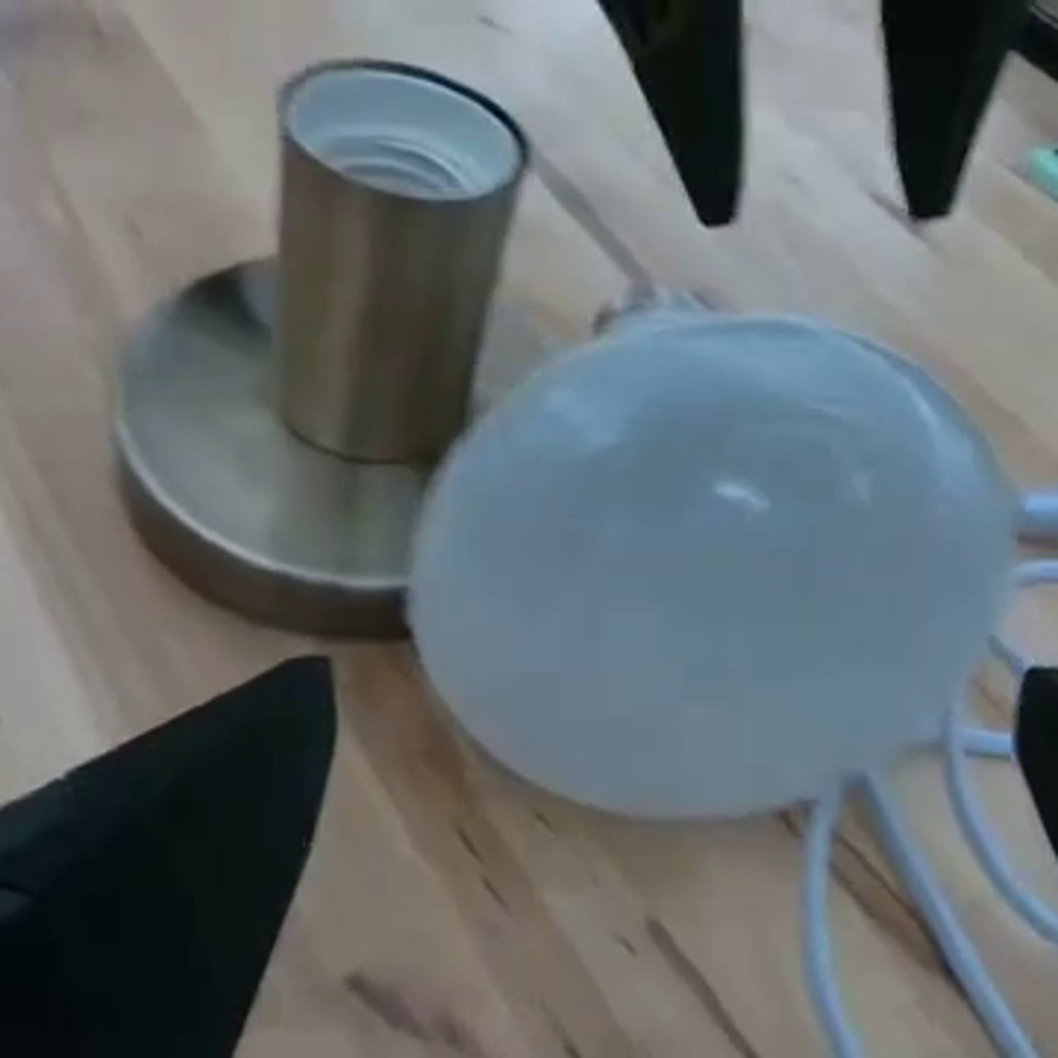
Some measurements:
Question: Is the bulb near (715, 545)'s width bigger than 20 centimeters?
1) No
2) Yes
Answer: 1) No

Question: I want to know how far the bulb near (715, 545) is from the camera.
1) 9.6 centimeters
2) 14.2 centimeters
Answer: 2) 14.2 centimeters

